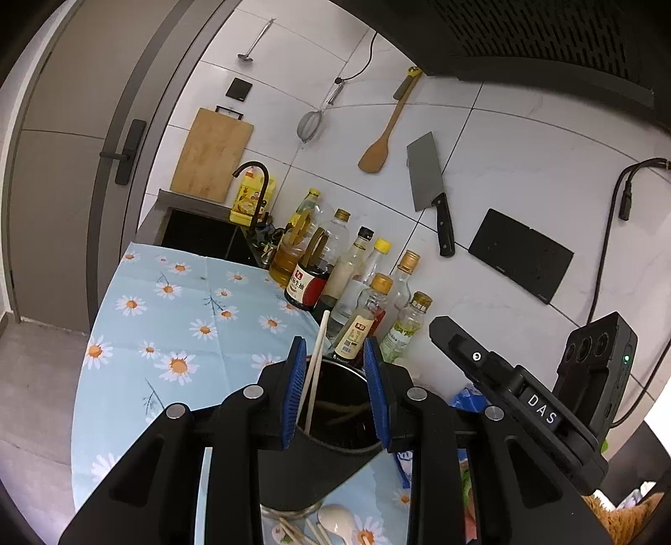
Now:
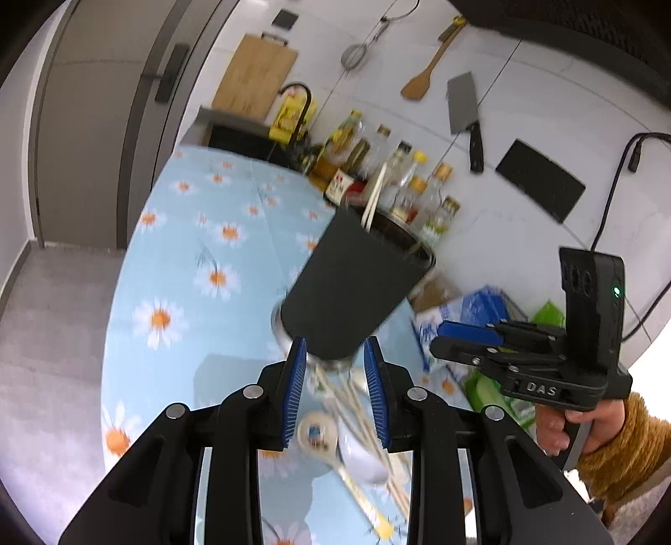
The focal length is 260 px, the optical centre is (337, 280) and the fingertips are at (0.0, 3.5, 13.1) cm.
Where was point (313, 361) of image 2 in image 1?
[277, 514]
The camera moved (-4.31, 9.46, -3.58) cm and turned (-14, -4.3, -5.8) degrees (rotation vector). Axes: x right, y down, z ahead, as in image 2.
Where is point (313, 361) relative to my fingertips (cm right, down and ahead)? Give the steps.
Match in image 1: (277, 514)
Lens distortion: too large to triangulate
Depth by eye ≈ 27.5 cm
Right of the camera ≈ -2.6 cm
Down from the camera ≈ 8.9 cm
Offset = (right, down, depth) − fingertips = (-2.6, 8.9, 27.5) − (0.0, 3.5, 13.1) = (-2.6, 5.4, 14.4) cm
Between the fingers? no
